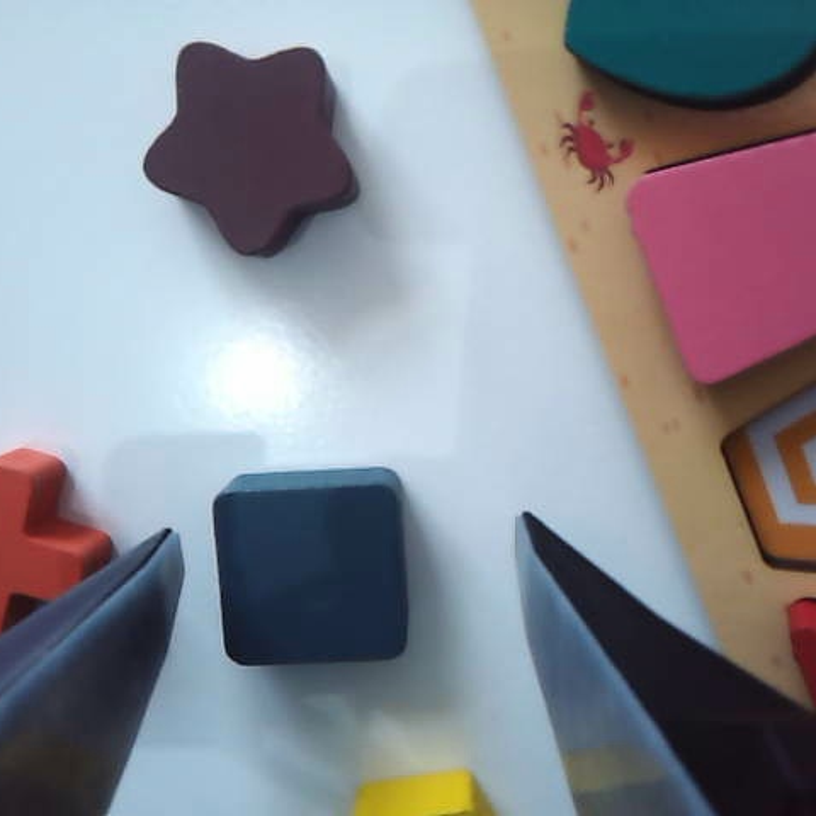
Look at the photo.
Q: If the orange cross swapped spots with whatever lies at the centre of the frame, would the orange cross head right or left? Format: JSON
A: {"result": "right"}
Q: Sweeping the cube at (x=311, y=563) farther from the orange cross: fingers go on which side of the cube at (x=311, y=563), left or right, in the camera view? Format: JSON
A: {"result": "left"}
